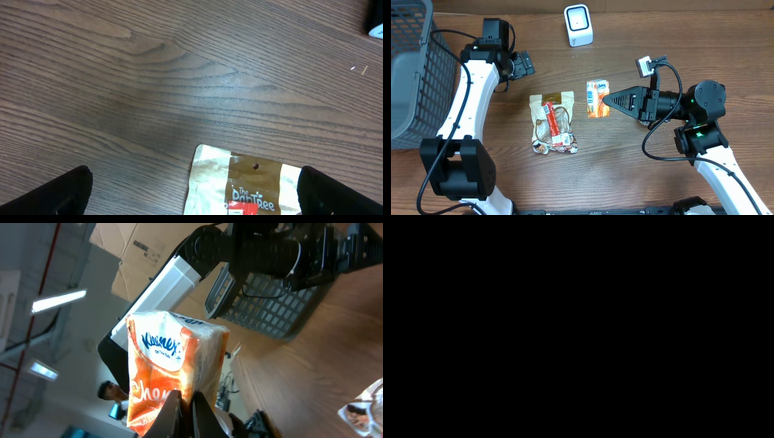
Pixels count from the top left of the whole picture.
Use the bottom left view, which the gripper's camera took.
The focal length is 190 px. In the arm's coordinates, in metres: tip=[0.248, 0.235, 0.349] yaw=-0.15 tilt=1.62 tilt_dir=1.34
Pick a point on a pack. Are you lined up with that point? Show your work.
Pack: pixel (173, 366)
Spot straight below the gripper: (189, 400)
Error right in the image: about 0.011 m, ignoring height (the point only appears left of the landing spot because of the viewpoint)
Error up in the image: about 0.003 m
Image right, in the arm's axes = (cos(yaw), sin(yaw)) = (cos(-0.15), sin(-0.15)) = (0.989, -0.149)
Image up, in the arm's axes = (-sin(yaw), cos(yaw)) = (0.149, 0.989)
Move = error right * image right + error up * image up = 0.011 * (0.989, -0.149) + 0.003 * (0.149, 0.989) = (0.011, 0.001) m
New position = tip + move = (0.248, 0.235) + (0.011, 0.001) = (0.259, 0.236) m
Length of the move = sqrt(0.011^2 + 0.001^2) = 0.011 m
Lined up (within 0.02 m)? 0.011 < 0.02, so yes
